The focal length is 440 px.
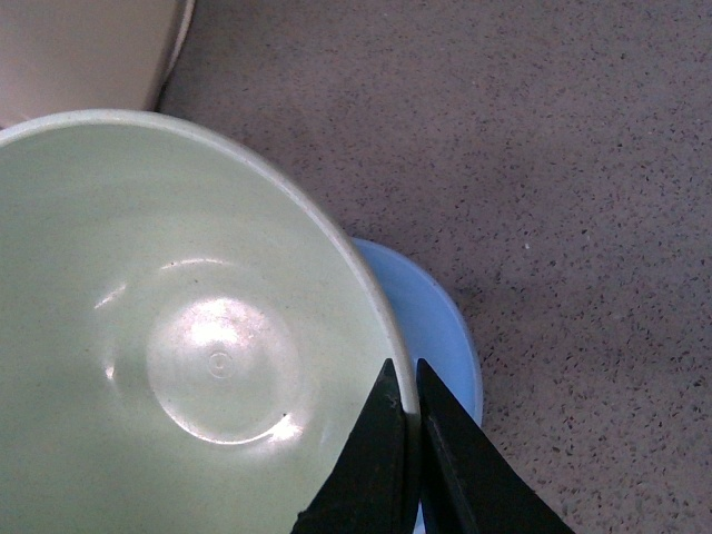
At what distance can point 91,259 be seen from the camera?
0.13m

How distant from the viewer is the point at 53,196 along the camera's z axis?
112 millimetres

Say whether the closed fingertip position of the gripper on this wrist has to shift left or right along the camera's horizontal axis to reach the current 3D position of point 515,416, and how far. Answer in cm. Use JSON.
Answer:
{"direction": "right", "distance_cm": 6.9}

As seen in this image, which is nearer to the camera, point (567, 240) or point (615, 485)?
point (615, 485)

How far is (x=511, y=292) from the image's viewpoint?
231mm

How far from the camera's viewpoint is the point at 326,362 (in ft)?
0.43

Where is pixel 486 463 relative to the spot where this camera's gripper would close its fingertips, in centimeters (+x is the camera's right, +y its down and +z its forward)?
(1.3, 0.8, -3.1)

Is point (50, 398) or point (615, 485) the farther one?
point (615, 485)

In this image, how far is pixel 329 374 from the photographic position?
13.0 centimetres

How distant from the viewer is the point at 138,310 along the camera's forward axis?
0.465 ft

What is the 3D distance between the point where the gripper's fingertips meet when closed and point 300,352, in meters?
0.04

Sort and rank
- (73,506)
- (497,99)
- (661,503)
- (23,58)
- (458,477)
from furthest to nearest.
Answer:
1. (497,99)
2. (23,58)
3. (661,503)
4. (73,506)
5. (458,477)

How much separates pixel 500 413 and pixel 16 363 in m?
0.19

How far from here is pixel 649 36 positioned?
10.50 inches

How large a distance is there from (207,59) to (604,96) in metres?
0.27

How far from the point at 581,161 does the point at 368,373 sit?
200 millimetres

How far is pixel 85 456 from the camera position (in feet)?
0.45

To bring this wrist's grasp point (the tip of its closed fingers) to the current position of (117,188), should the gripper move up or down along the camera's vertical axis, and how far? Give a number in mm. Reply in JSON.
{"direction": "up", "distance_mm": 44}

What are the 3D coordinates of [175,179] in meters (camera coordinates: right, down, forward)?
(-0.045, -0.023, 0.111)

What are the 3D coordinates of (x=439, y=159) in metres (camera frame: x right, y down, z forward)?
(0.050, -0.068, 0.266)

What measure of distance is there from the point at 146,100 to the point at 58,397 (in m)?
0.24

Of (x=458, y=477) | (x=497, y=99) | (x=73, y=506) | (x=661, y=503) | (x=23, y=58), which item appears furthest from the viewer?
(x=497, y=99)

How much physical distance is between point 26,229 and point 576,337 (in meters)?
0.23

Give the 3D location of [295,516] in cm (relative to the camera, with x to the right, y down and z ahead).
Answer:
(-1.8, 7.2, 13.0)

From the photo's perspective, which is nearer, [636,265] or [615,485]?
[615,485]

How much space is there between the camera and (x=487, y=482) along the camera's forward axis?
0.215 ft
